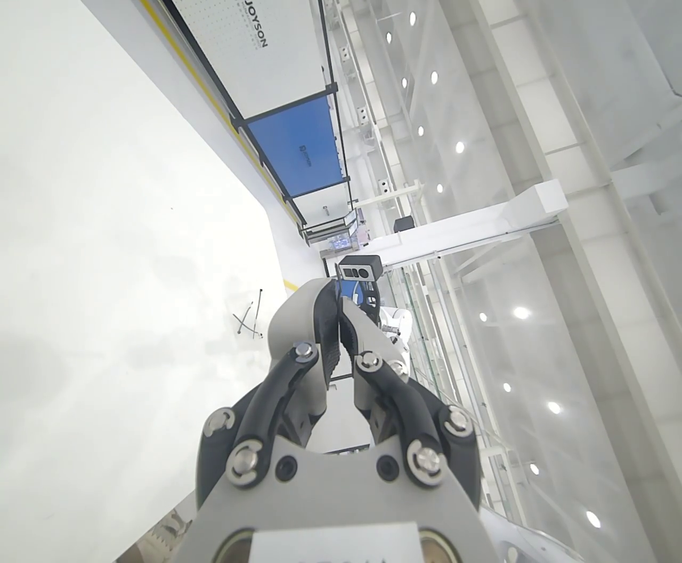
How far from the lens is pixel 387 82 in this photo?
4.807 meters

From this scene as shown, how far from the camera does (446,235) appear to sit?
11.406 ft

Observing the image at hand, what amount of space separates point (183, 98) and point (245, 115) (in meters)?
0.773

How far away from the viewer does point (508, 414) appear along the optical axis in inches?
159.56

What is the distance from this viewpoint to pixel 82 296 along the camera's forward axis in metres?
0.207

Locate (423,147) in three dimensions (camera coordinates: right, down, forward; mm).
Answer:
(1660, -2916, 4643)

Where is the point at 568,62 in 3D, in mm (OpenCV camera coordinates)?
(2603, -2674, 2567)

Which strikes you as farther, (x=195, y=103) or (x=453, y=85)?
(x=453, y=85)

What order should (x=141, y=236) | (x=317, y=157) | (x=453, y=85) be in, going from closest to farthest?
(x=141, y=236)
(x=317, y=157)
(x=453, y=85)

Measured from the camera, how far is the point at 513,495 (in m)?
3.942

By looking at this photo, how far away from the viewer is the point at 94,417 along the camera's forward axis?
0.192 meters

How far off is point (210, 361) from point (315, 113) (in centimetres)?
276.2

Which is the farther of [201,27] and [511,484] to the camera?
[511,484]

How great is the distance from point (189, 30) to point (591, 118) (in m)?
3.857

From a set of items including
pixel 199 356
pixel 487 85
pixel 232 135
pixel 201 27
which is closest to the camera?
pixel 199 356

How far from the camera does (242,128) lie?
235.7 centimetres

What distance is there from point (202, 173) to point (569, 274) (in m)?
4.081

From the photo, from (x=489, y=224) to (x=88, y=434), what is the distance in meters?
4.116

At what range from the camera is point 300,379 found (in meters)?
0.087

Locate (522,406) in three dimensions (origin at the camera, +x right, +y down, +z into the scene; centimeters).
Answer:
(291.5, 171.8, 375.9)

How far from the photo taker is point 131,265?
10.36 inches

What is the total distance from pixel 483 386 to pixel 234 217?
5.367 meters

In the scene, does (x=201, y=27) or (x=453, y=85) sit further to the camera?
(x=453, y=85)
